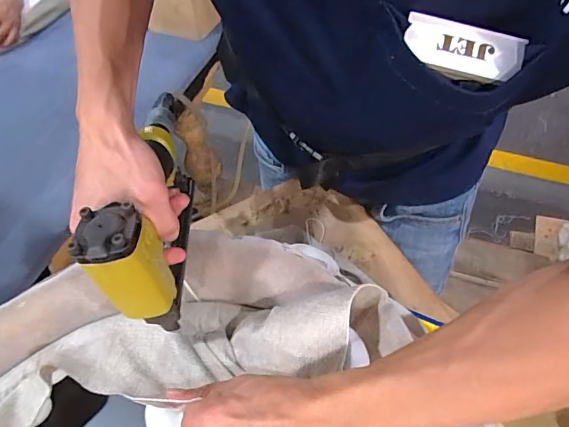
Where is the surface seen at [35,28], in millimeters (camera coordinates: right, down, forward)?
(-770, -572, 1349)

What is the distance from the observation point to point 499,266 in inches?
50.39

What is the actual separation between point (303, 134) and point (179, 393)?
0.906 ft

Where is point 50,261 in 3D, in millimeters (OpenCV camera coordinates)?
(-502, 103, 938)

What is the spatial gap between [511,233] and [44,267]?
1464mm

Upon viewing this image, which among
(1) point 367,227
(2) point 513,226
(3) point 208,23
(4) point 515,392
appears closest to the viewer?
(4) point 515,392

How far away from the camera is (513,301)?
0.261m

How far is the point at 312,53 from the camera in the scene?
28.0 cm

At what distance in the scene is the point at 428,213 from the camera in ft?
1.729

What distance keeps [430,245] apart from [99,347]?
1.292 ft

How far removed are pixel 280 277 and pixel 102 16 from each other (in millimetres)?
263

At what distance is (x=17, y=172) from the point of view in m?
1.035

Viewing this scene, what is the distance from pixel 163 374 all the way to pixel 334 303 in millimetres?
159

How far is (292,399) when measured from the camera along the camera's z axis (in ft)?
0.976

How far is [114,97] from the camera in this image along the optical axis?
0.333 m

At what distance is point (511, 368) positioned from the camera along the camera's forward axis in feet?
0.795

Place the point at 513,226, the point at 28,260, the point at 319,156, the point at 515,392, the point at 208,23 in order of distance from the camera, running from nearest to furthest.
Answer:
the point at 515,392 < the point at 319,156 < the point at 28,260 < the point at 208,23 < the point at 513,226

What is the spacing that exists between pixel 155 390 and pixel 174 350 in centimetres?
4.0

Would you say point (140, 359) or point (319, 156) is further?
point (319, 156)

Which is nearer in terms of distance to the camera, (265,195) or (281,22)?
(281,22)

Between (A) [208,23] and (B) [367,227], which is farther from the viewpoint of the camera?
(A) [208,23]

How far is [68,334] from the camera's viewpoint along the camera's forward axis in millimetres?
422

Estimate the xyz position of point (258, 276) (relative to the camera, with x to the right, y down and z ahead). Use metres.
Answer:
(-0.025, 0.060, 0.416)
